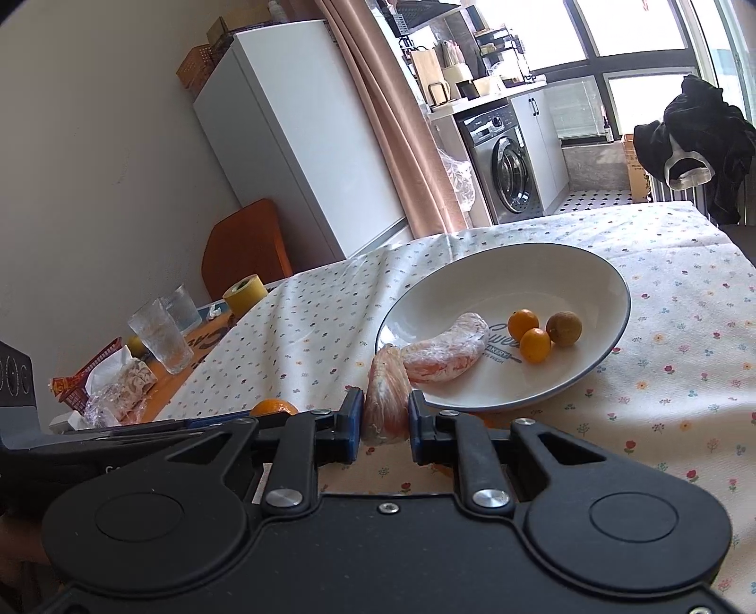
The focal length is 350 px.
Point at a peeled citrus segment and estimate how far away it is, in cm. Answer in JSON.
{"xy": [385, 406], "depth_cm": 12.6}
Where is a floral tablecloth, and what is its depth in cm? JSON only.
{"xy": [662, 379], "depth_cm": 18.1}
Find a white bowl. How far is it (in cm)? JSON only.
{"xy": [610, 278], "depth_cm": 23.4}
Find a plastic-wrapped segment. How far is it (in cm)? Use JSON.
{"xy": [448, 349], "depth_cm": 26.0}
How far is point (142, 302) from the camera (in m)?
1.136
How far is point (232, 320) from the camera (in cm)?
62.6
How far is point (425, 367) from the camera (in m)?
0.250
